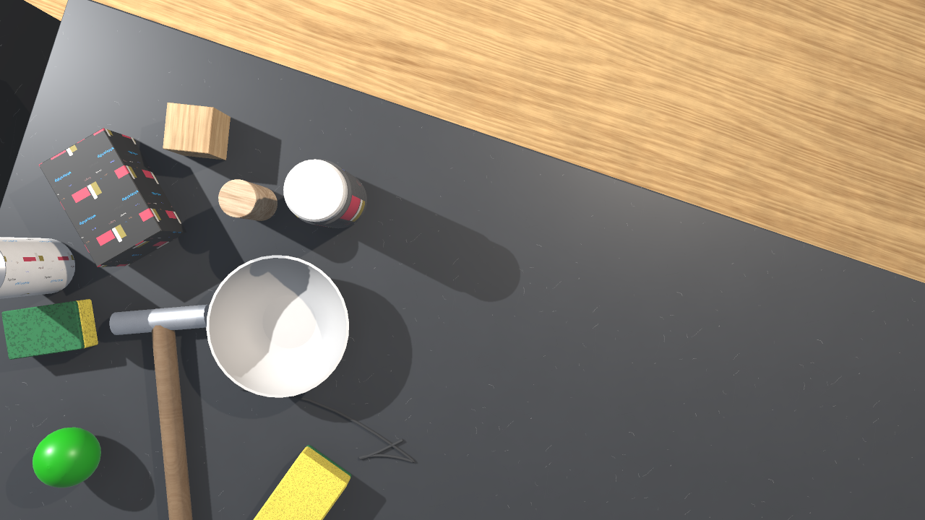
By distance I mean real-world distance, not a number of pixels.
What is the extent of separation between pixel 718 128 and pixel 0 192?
145.4 cm

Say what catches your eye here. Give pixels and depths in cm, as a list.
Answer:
- bowl (277, 326): 74.9 cm
- block (196, 131): 69.8 cm

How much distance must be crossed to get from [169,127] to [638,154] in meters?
1.07

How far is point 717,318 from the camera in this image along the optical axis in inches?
29.60

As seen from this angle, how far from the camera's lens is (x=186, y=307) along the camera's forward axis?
73.5 cm

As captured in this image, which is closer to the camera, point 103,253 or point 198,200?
point 103,253

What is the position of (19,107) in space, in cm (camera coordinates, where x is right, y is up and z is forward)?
(-74.3, 25.5, 105.2)

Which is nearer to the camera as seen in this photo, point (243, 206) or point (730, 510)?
point (243, 206)

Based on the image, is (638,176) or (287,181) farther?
(638,176)

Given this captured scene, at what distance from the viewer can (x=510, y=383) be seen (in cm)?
75.4

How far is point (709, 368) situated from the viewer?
75.3cm

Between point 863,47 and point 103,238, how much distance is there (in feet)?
5.27

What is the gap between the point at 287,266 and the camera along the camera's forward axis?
2.380 feet

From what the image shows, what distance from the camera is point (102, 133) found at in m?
0.69

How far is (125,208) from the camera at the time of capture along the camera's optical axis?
0.69 meters

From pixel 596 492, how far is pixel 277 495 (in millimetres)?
376

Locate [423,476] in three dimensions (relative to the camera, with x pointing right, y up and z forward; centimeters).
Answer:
(-4.7, -26.1, 75.6)

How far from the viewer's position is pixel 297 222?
751 mm
